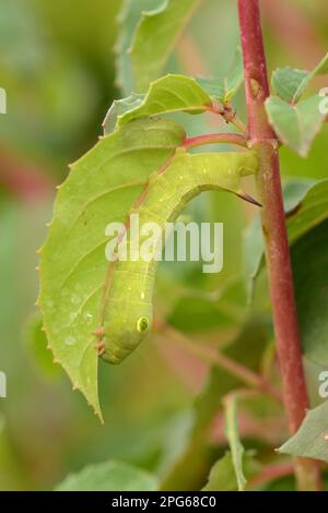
Tell me how much more distant point (214, 382) is than point (165, 126).
A: 67.9 centimeters B: 19.4 centimeters C: 10.4 centimeters D: 36.3 centimeters
C
Can you tell how far the green leaf @ (88, 240) is from the camera?
A: 33.3 centimeters B: 62.1 centimeters
A
Need depth of point (115, 279) from the camera.
A: 33.1 centimeters B: 68.3 centimeters C: 47.6 centimeters
A
Could you check if point (150, 162) is closer to the camera than 70 centimeters?
A: No B: Yes
B
how far is the green leaf @ (88, 240) from point (115, 279) in real life
1.0 centimeters
